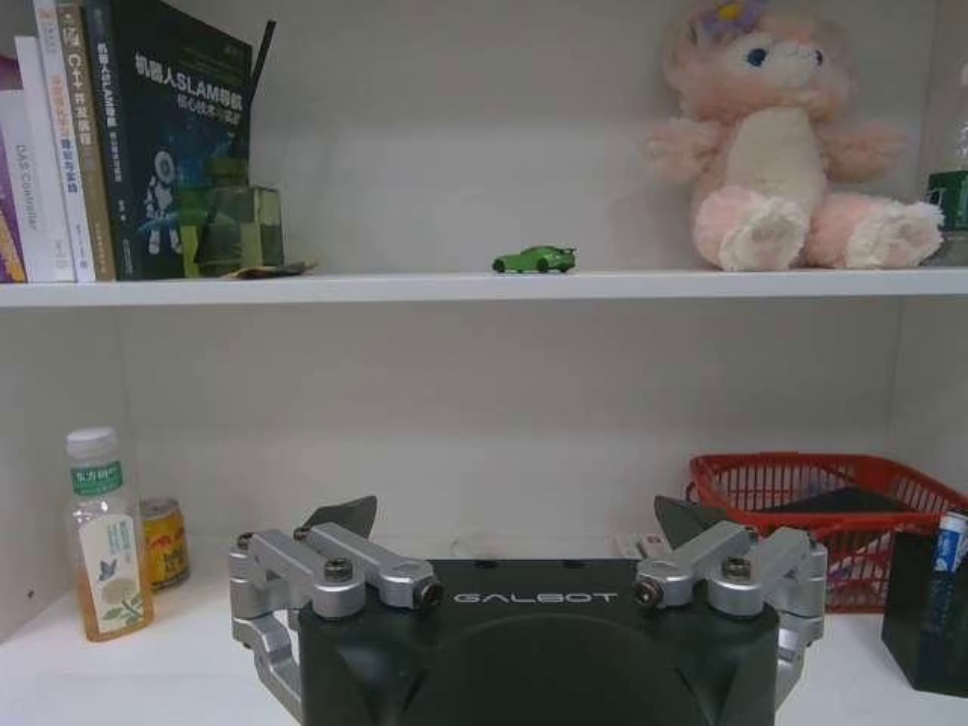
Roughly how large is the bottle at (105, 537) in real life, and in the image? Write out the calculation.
Physical size ≈ 20.5 cm
Opposite edges: (90, 428), (120, 635)
Size in pixels = sqrt((120 - 90)^2 + (635 - 428)^2) = 209 px
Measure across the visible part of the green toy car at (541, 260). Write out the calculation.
Physical size ≈ 7.7 cm
Opposite edges: (495, 260), (575, 260)
Size in pixels = 575 - 495 = 80 px
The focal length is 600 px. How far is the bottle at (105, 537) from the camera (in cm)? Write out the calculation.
Distance = focal length * physical size / size in pixels = 600 * 20.5 / 209 = 58.9 cm
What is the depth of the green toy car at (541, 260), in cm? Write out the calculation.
Distance = focal length * physical size / size in pixels = 600 * 7.7 / 80 = 57.8 cm
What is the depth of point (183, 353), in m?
0.749
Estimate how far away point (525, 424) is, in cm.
74.3
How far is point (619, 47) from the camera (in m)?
0.652
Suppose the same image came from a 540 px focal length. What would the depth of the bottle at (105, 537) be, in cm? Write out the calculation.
Distance = focal length * physical size / size in pixels = 540 * 20.5 / 209 = 53.0 cm
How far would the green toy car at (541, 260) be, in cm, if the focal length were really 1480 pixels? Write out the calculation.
Distance = focal length * physical size / size in pixels = 1480 * 7.7 / 80 = 142.4 cm
